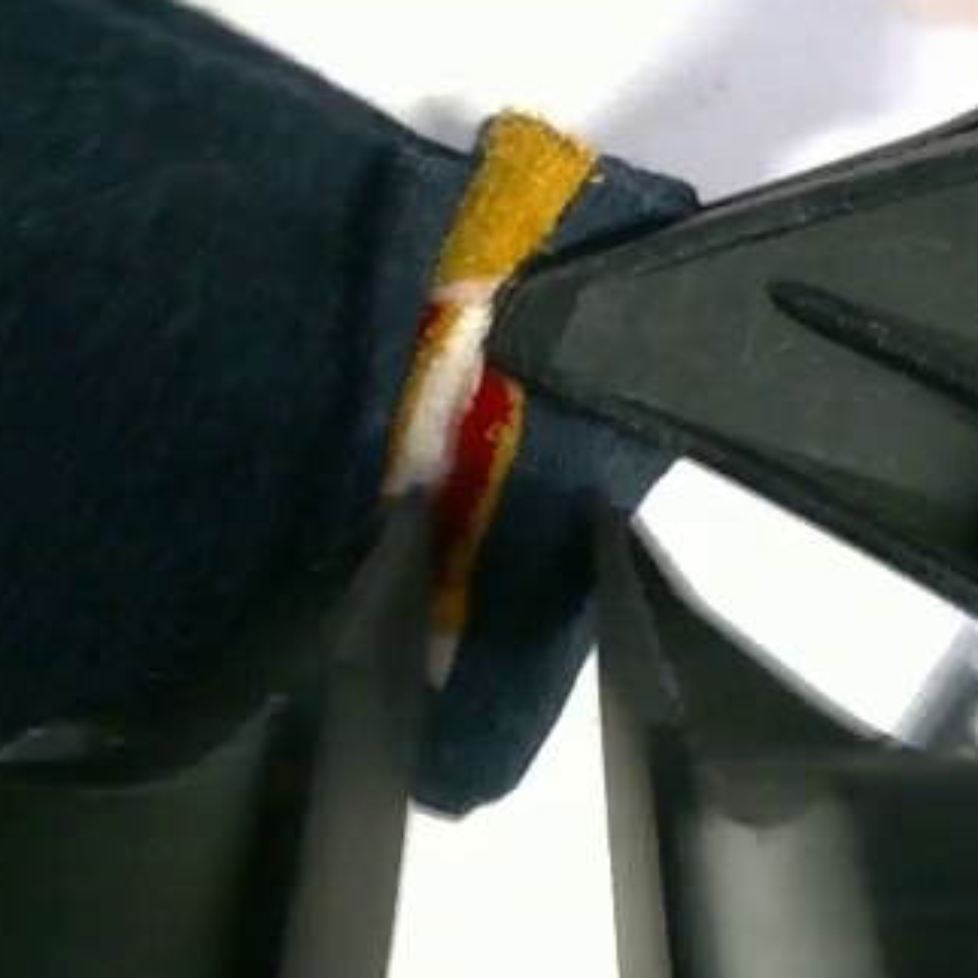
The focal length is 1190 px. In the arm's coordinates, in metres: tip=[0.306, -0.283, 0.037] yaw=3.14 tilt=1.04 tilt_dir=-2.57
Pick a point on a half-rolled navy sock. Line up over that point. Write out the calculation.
Half-rolled navy sock: pixel (10, 287)
Spot straight below the gripper: (484, 516)
Offset right in the image ≈ -0.048 m
Offset up in the image ≈ 0.040 m
Image right, in the arm's axes = (cos(yaw), sin(yaw)) = (cos(3.14), sin(3.14)) = (-1.000, 0.002)
Image up, in the arm's axes = (-sin(yaw), cos(yaw)) = (-0.002, -1.000)
Move = offset right * image right + offset up * image up = -0.048 * (-1.000, 0.002) + 0.040 * (-0.002, -1.000) = (0.048, -0.040) m
New position = tip + move = (0.306, -0.283) + (0.048, -0.040) = (0.354, -0.323) m
Distance to move = sqrt(0.048^2 + (-0.040)^2) = 0.062 m
Lined up before the move (within 0.02 m)? 0.062 >= 0.02, so no
